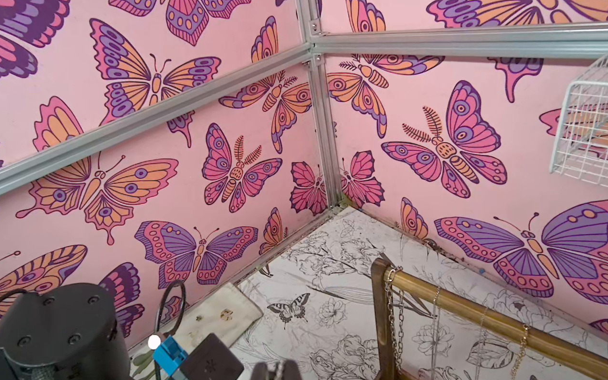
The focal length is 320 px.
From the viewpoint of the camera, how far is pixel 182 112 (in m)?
0.592

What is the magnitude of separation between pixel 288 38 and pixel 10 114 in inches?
20.90

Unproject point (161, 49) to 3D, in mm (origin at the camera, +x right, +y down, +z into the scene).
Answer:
(-258, -234, 562)

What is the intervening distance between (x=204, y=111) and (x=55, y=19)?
0.266m

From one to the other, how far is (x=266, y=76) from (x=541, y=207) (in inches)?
20.93

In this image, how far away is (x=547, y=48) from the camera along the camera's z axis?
16.40 inches

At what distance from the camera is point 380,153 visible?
757 mm

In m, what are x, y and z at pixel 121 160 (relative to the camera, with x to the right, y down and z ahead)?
(-0.340, -0.051, 0.568)

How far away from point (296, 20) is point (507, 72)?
42.4cm

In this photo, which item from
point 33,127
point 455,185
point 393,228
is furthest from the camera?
point 393,228

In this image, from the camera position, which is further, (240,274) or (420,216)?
(240,274)

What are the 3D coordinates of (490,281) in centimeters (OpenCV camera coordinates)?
(34.0, 15.8, 63.0)

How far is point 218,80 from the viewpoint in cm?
62.6

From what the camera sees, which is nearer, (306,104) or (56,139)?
(56,139)

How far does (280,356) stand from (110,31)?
59.2cm

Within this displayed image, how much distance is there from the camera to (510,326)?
11.64 inches

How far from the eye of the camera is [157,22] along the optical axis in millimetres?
546

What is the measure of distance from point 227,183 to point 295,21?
0.363 meters

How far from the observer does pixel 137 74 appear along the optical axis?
21.58 inches

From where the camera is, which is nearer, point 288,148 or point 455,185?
point 455,185

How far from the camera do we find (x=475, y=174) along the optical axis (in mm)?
607

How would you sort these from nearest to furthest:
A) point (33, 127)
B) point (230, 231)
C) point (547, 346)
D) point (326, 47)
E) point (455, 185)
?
point (547, 346)
point (33, 127)
point (455, 185)
point (326, 47)
point (230, 231)

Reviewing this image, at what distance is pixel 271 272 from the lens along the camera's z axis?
2.426 ft
